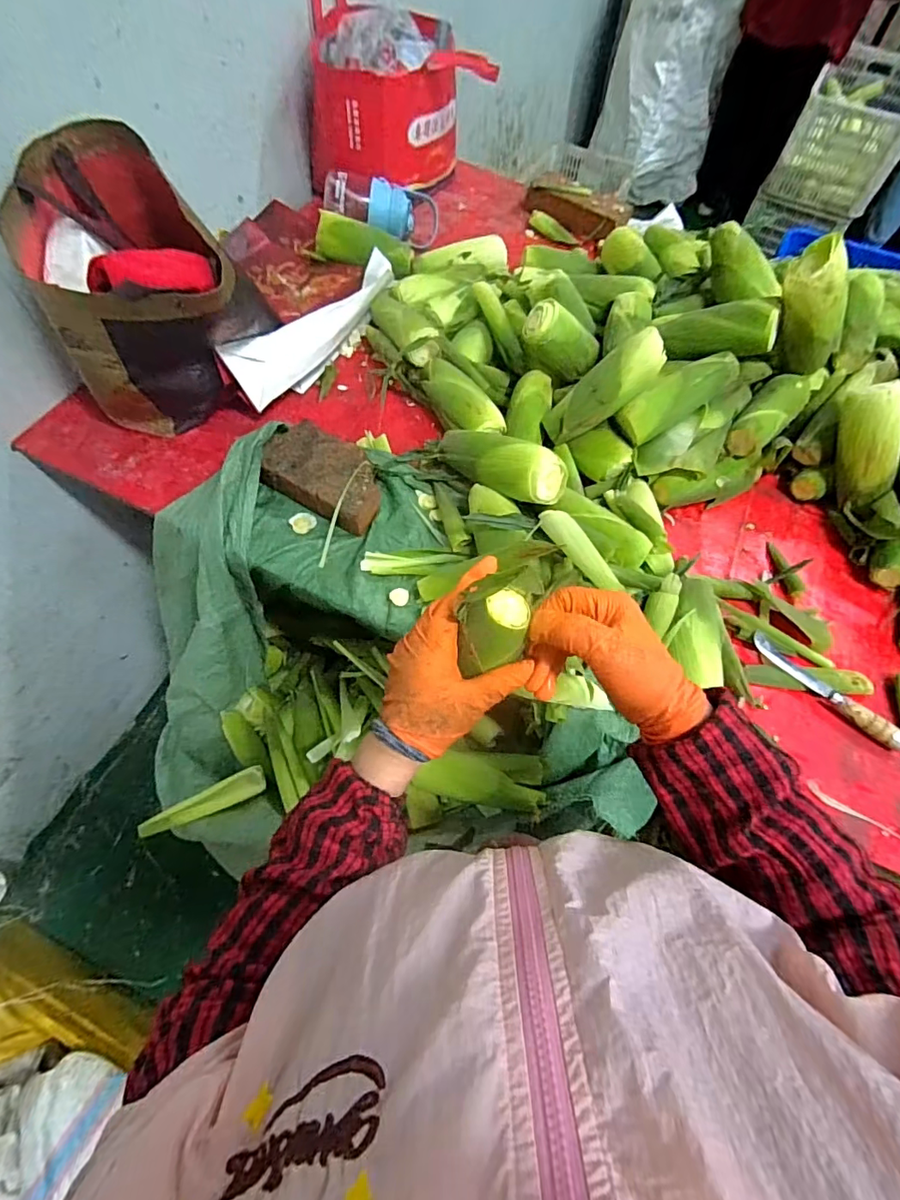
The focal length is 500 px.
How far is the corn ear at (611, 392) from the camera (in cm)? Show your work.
Endpoints: (559, 430), (663, 341)
Actual size: about 20.1 cm
Size in the image = sqrt((663 - 559)^2 + (430 - 341)^2) = 137 px
Distance = focal length * actual size / size in the image = 500 * 20.1 / 137 = 73.4 cm
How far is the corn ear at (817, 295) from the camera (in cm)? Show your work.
Endpoints: (818, 239), (809, 374)
Actual size: about 19.0 cm
Size in the image = sqrt((818 - 809)^2 + (374 - 239)^2) = 135 px
Distance = focal length * actual size / size in the image = 500 * 19.0 / 135 = 70.4 cm
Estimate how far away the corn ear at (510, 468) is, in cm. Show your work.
Endpoints: (438, 447), (566, 484)
Actual size: about 18.5 cm
Size in the image = sqrt((566 - 438)^2 + (484 - 447)^2) = 133 px
Distance = focal length * actual size / size in the image = 500 * 18.5 / 133 = 69.5 cm
